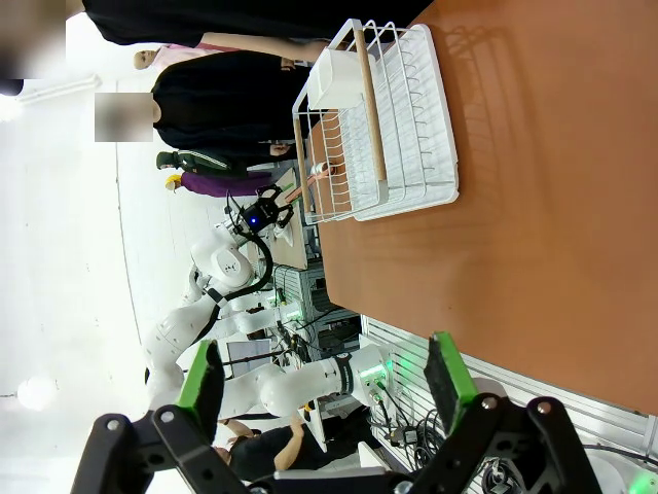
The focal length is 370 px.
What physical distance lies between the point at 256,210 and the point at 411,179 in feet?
1.546

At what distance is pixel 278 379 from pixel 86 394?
10.192 ft

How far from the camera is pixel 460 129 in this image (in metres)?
0.547

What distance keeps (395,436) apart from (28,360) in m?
3.635

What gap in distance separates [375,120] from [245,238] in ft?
2.016

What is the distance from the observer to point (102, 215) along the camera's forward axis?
3.007m

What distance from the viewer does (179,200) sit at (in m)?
3.244

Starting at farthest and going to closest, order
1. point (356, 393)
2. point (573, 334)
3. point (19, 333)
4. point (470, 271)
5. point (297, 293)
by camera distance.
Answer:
point (19, 333)
point (297, 293)
point (356, 393)
point (470, 271)
point (573, 334)

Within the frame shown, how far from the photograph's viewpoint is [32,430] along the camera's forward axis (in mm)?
2653

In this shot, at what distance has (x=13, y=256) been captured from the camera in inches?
105.92

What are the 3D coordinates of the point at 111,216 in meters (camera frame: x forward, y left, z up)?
(3.038, 2.024, 0.349)

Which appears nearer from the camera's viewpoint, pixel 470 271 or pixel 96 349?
pixel 470 271

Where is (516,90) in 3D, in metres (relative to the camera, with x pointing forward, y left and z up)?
(0.414, -0.246, 0.216)

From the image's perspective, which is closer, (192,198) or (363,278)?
(363,278)

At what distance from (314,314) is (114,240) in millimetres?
2212

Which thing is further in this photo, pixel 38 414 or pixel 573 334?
pixel 38 414

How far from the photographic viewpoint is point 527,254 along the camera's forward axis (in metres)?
0.452

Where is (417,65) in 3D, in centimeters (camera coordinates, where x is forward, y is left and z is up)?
(61.0, -16.2, 34.6)

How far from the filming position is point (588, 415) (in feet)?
1.430

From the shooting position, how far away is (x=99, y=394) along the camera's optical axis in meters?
2.936

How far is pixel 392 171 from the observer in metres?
0.783

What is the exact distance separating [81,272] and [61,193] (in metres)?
0.786

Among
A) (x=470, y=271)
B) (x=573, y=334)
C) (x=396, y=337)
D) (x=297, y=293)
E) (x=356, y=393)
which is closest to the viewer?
(x=573, y=334)
